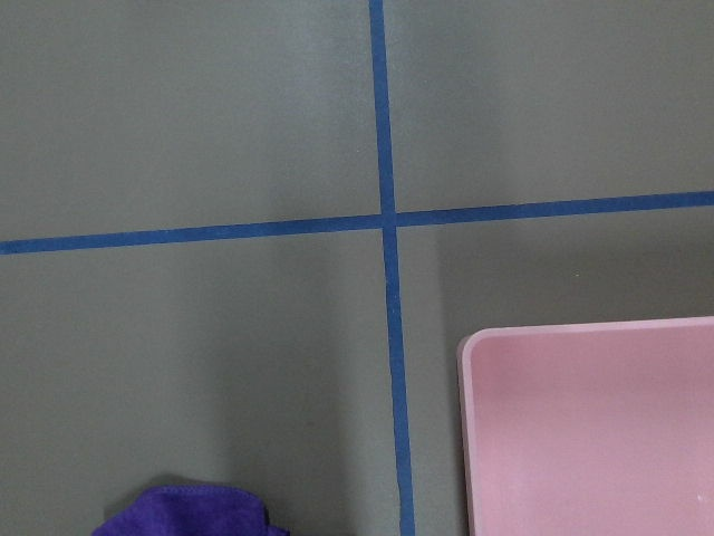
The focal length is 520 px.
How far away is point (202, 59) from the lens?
1.263 feet

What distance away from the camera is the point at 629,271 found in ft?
1.154

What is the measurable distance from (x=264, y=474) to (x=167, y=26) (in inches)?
13.26

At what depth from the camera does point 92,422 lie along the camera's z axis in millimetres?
372

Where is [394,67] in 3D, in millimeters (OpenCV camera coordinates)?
(26, -144, 374)

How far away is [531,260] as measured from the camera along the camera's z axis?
0.357m

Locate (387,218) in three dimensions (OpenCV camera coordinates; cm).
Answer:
(2.1, -3.4, 36.7)

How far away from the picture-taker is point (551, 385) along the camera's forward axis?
0.347m

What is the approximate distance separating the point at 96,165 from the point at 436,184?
0.829 feet

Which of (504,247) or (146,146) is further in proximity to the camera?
(146,146)

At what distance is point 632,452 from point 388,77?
1.002 feet

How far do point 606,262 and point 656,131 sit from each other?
0.099 metres

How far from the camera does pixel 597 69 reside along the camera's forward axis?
0.363 m

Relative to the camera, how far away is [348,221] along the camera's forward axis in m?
0.369

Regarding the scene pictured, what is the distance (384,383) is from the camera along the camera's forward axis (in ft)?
1.177

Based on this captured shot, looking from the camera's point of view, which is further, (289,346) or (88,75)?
(88,75)

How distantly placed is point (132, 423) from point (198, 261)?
125 millimetres

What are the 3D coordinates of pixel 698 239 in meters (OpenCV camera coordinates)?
(0.232, -0.018, 0.350)

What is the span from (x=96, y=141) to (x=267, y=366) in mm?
212

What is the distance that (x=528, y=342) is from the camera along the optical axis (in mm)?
350
